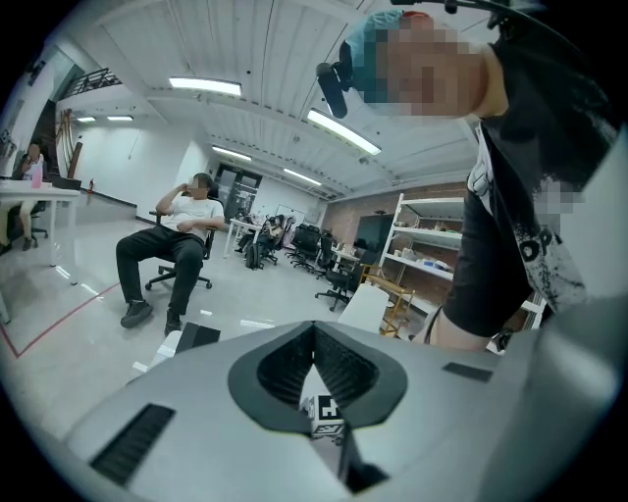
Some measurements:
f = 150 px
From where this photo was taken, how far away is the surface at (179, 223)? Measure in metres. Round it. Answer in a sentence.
In this image, the depth of the surface at (179, 223) is roughly 1.0 meters.
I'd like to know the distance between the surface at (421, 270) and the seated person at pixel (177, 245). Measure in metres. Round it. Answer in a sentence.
Taking depth into account, the surface at (421, 270) and the seated person at pixel (177, 245) are 3.1 meters apart.
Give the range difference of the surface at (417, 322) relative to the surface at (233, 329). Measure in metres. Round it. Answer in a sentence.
The camera's distance to the surface at (417, 322) is greater than its distance to the surface at (233, 329) by 0.7 meters.
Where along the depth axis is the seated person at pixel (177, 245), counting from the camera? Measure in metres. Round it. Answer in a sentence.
The seated person at pixel (177, 245) sits 1.0 meters from the camera.
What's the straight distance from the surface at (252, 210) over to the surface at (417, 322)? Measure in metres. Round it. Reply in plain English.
Straight-line distance, the surface at (252, 210) to the surface at (417, 322): 5.5 meters.
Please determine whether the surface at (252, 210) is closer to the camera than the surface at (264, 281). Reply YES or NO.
NO
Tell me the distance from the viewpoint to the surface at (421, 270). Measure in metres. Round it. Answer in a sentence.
The surface at (421, 270) is at a depth of 2.1 meters.
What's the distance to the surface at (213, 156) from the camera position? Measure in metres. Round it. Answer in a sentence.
The z-distance from the camera to the surface at (213, 156) is 4.0 meters.
